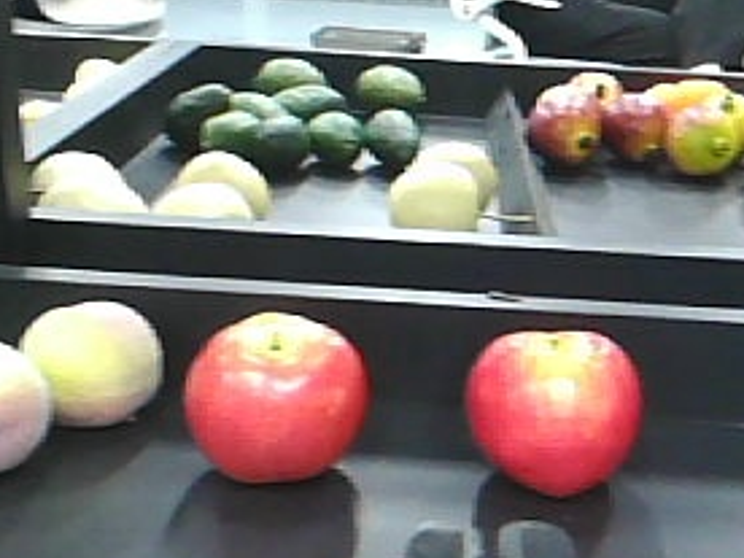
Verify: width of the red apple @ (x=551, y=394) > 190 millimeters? No.
